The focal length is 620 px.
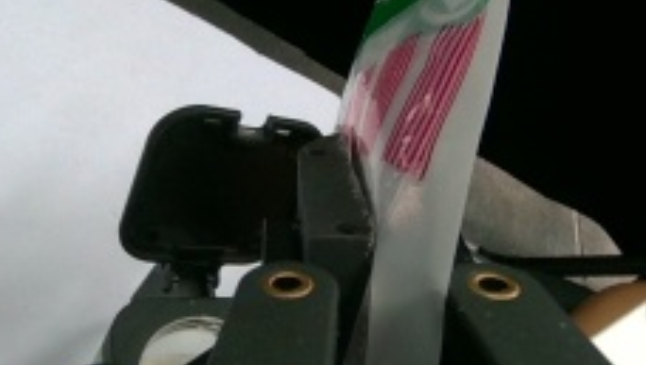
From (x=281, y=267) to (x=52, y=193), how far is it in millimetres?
314

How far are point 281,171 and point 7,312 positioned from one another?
0.166 meters

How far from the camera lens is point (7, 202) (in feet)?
1.098

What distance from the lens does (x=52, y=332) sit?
304 mm

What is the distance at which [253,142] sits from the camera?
0.752ft

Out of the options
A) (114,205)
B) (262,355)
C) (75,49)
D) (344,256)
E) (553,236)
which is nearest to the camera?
(262,355)

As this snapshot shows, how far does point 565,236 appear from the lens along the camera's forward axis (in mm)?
1787

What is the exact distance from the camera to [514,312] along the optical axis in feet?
0.227

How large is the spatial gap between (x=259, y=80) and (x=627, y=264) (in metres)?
1.182

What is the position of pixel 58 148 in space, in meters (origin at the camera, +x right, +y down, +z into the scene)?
(-0.164, -0.021, 0.373)

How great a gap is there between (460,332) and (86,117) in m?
0.375

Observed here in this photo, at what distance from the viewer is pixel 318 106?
0.526 meters

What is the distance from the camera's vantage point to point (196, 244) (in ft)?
0.825

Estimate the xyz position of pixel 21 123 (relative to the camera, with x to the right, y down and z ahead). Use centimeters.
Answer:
(-18.7, -3.7, 37.1)

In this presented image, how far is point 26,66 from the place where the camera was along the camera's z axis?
39.9cm

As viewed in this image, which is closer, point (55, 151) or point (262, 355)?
point (262, 355)

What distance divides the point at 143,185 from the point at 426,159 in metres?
0.161

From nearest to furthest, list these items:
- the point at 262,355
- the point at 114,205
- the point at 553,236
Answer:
the point at 262,355 → the point at 114,205 → the point at 553,236

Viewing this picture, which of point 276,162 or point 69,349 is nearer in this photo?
point 276,162

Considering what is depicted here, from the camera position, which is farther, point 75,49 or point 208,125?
point 75,49

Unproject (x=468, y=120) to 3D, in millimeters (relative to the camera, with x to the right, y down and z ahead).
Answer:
(19, -8, 79)

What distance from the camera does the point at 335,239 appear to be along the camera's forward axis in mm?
85

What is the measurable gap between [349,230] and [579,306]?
40.6cm
